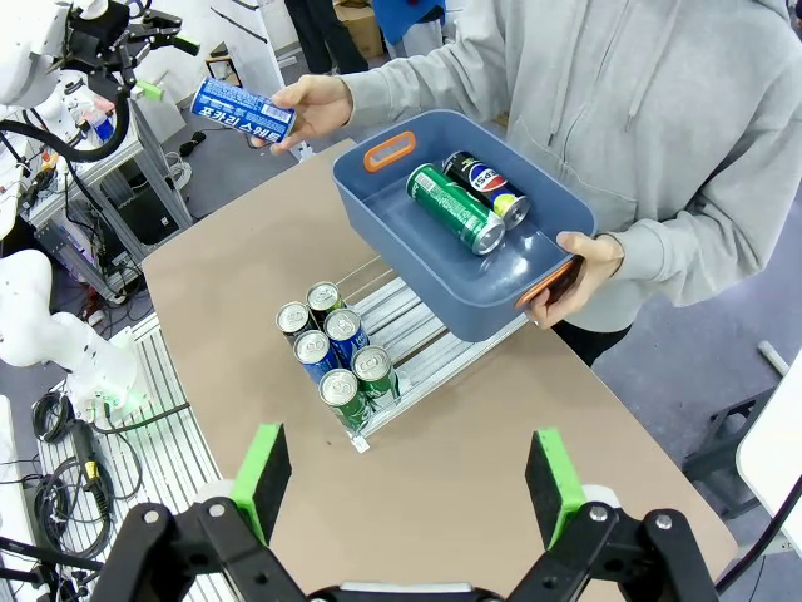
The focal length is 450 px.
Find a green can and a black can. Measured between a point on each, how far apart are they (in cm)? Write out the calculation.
Green can: pixel (341, 394), depth ≈ 57.7 cm
Black can: pixel (464, 168), depth ≈ 54.5 cm
Offset across the image ≈ 32.7 cm
Depth offset = 57.7 - 54.5 = 3.2 cm
Distance = √(offset across the image² + depth offset²) = √(32.7² + 3.2²) = 32.9 cm
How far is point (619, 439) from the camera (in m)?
0.63
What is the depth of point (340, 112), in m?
0.59
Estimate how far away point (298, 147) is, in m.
2.11
